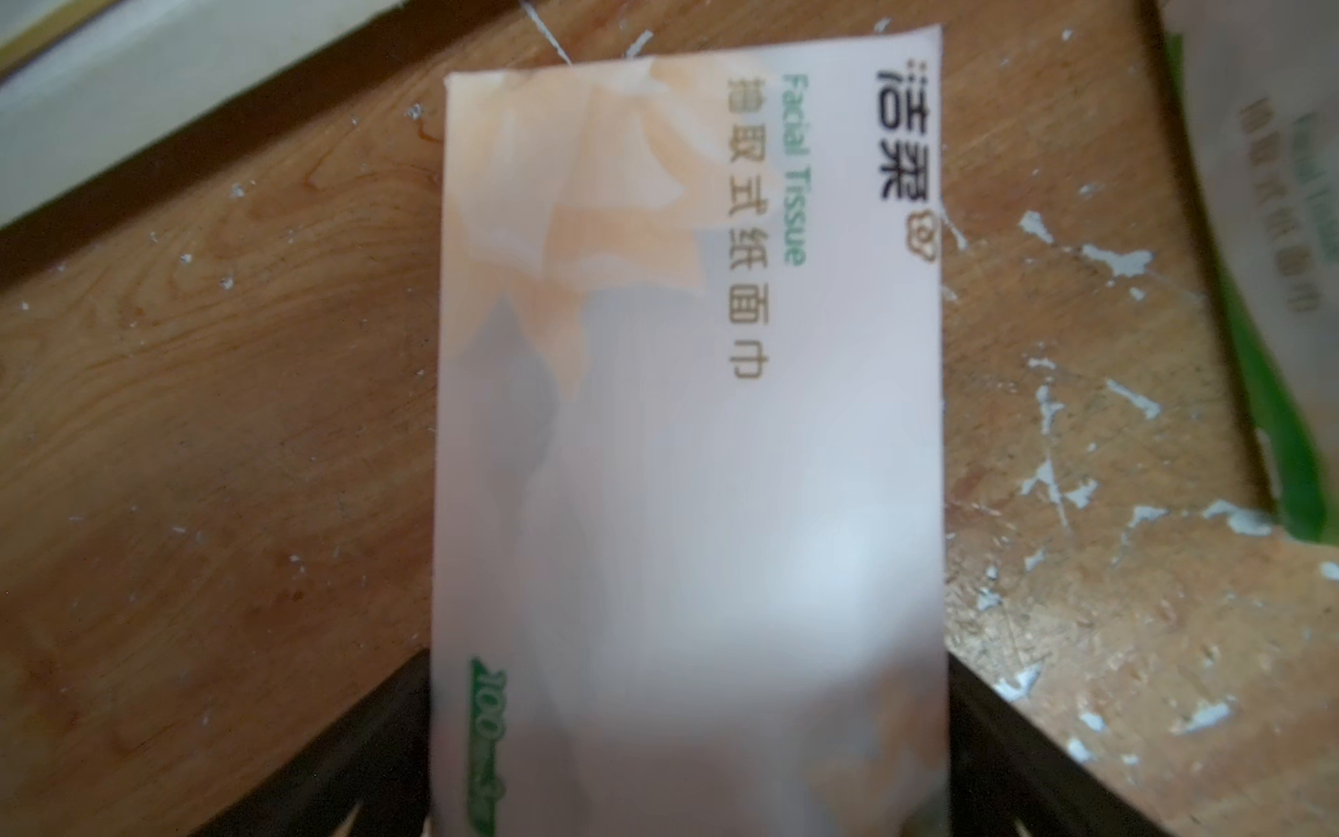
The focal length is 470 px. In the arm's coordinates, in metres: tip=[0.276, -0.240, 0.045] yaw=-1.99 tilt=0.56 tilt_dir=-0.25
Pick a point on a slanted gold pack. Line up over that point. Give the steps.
Slanted gold pack: at (736, 149)
Where the gripper would land: (687, 618)
Offset right in the image ≈ 0.014 m
Offset up in the image ≈ 0.085 m
Image right, in the arm's axes = (cos(yaw), sin(yaw)) = (cos(-1.99), sin(-1.99)) = (-0.407, -0.913)
Image up, in the arm's axes = (-sin(yaw), cos(yaw)) = (0.913, -0.407)
Move = offset right × image right + offset up × image up = 0.014 × (-0.407, -0.913) + 0.085 × (0.913, -0.407) = (0.072, -0.047) m
New position = tip + move = (0.276, -0.240) + (0.072, -0.047) = (0.348, -0.287) m
Length of the move = √(0.072² + (-0.047)²) = 0.086 m
Lined up already (within 0.02 m)? 0.086 ≥ 0.02, so no
